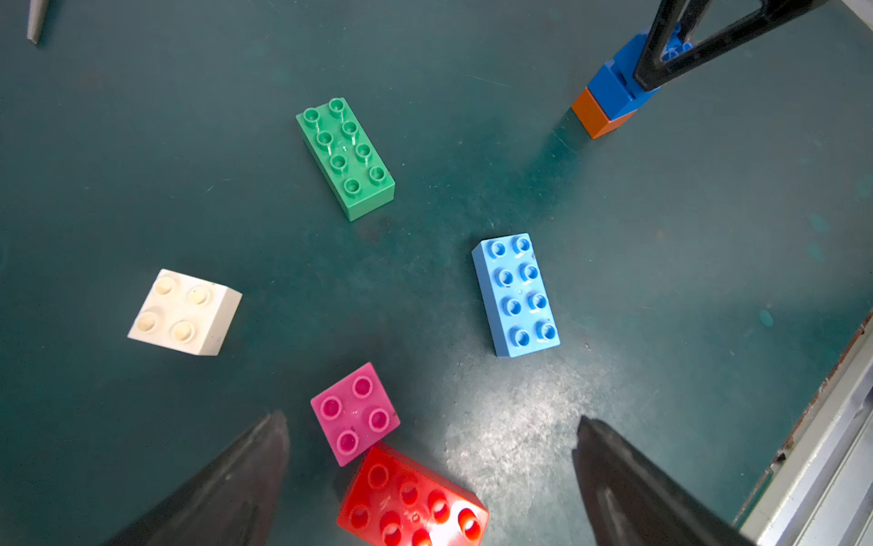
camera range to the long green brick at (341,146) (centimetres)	17.9
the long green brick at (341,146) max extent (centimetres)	6.7
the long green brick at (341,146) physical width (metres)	0.032
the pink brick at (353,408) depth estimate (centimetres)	14.3
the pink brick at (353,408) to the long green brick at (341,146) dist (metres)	0.134
